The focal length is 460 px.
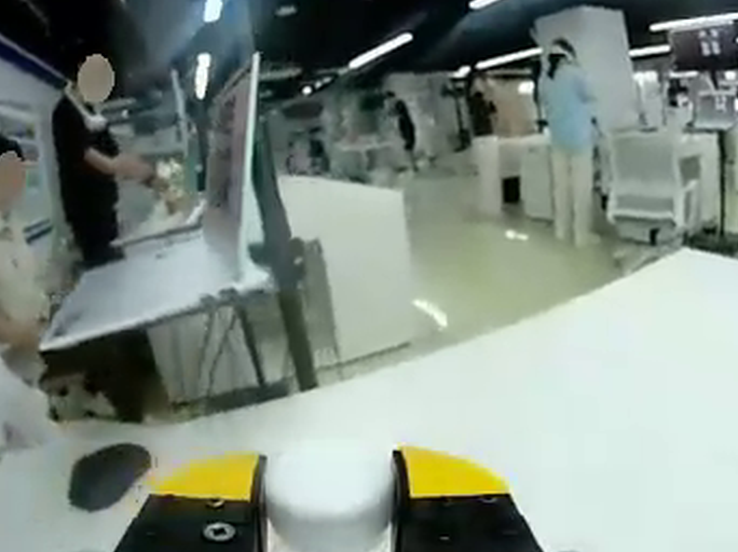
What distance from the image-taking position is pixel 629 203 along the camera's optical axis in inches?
96.60

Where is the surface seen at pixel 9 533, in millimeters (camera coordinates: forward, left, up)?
(280, 329, -258)

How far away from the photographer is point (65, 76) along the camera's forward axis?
4.105 metres

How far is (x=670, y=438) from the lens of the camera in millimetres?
336

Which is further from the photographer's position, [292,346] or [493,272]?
[493,272]

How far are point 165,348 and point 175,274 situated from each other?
1.310m

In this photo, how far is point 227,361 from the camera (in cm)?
171.7

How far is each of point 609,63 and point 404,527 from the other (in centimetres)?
455.0

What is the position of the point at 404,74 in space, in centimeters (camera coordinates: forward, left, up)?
(473.9, -43.7, 223.7)

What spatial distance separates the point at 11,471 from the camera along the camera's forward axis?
37.0 cm

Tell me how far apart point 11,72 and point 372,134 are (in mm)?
3837

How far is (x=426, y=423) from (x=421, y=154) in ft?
15.856

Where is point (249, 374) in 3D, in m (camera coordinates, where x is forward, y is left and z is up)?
(1.709, 0.459, -0.387)

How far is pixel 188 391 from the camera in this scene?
1.783 metres

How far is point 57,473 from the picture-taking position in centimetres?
37.9

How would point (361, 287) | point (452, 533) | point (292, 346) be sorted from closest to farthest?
point (452, 533) → point (292, 346) → point (361, 287)

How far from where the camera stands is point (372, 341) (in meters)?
2.158

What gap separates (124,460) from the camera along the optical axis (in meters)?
0.384

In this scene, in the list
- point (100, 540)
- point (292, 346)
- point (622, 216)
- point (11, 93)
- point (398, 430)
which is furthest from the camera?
point (11, 93)

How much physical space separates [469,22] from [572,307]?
4.854m

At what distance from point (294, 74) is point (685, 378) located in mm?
5065

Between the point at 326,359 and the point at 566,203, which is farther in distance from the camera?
the point at 566,203
